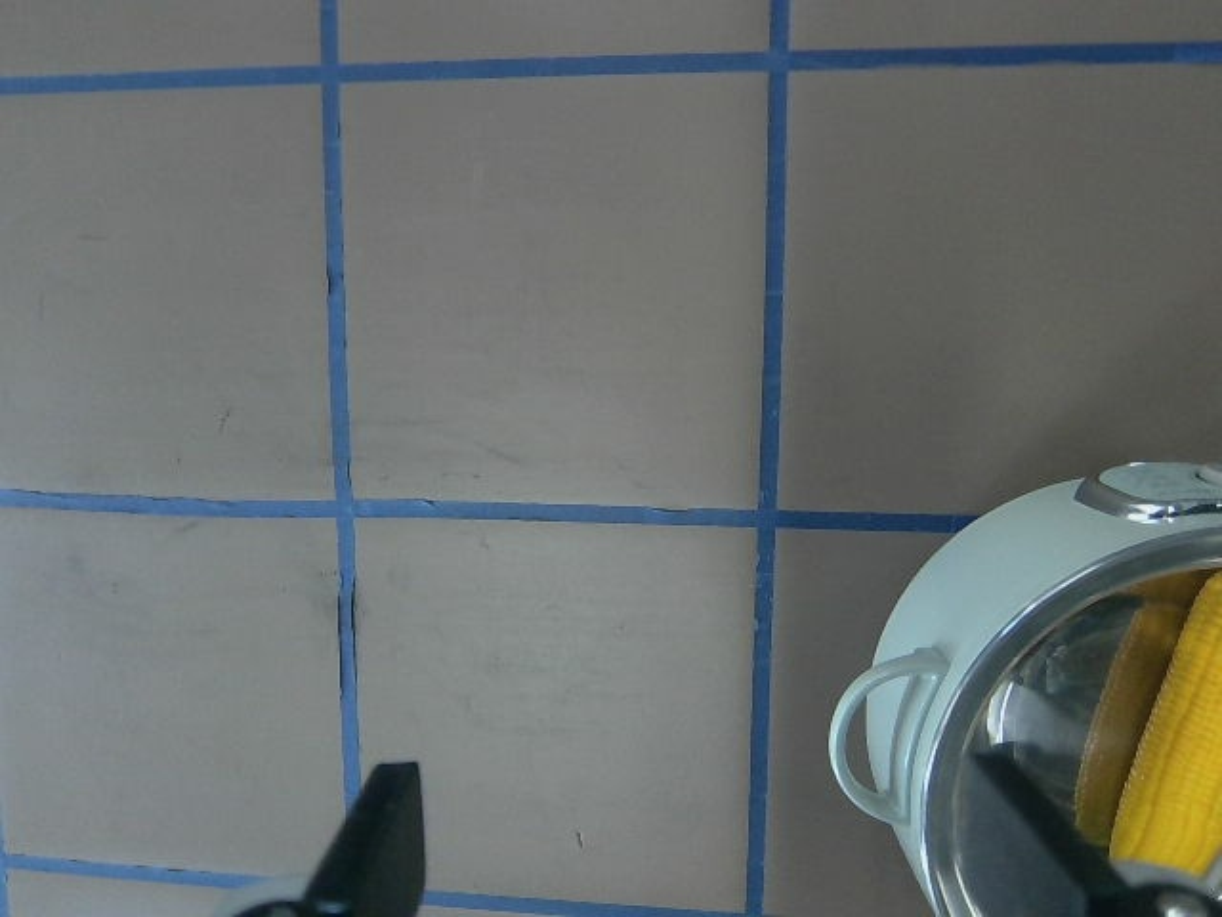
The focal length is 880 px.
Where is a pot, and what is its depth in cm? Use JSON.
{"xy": [1016, 610], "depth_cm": 34.9}
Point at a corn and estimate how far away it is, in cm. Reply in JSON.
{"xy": [1169, 820], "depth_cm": 38.9}
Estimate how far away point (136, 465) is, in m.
0.518
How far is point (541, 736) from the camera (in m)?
0.512
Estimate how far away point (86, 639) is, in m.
0.536
